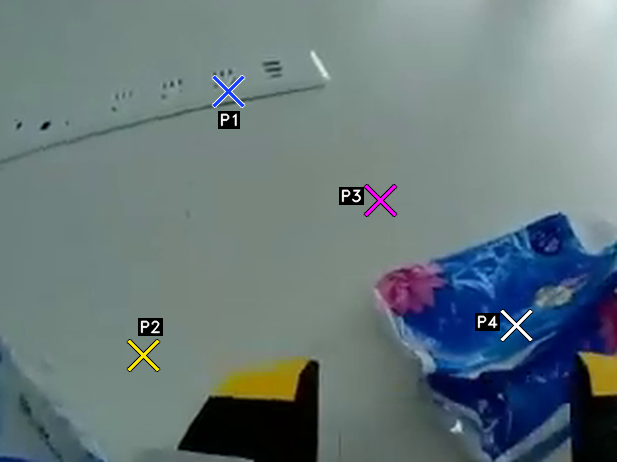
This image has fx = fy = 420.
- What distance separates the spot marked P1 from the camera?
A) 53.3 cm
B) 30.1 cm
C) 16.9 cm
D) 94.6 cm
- B
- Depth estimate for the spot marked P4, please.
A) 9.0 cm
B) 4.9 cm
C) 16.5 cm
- C
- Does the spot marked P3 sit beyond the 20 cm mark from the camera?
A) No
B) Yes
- B
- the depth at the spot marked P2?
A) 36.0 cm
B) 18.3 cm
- B
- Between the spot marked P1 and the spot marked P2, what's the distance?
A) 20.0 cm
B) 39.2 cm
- A
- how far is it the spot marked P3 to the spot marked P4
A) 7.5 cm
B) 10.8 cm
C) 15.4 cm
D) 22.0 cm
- B
